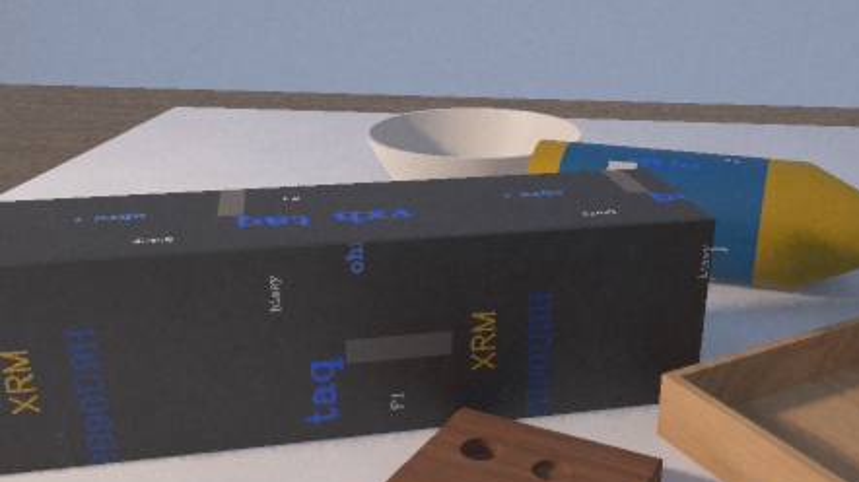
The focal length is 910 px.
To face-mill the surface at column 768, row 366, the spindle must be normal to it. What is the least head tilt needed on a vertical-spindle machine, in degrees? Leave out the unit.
90
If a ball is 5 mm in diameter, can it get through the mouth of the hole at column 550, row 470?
Yes.
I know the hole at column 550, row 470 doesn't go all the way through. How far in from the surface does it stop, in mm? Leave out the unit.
3
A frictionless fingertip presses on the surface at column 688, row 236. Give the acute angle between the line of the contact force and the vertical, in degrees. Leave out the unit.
90
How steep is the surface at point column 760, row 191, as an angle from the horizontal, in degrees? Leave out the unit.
45
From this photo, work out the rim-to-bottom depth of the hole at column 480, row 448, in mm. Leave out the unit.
6
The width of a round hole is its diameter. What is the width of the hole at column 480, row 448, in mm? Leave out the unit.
14
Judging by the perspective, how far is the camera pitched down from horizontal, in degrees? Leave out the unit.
20
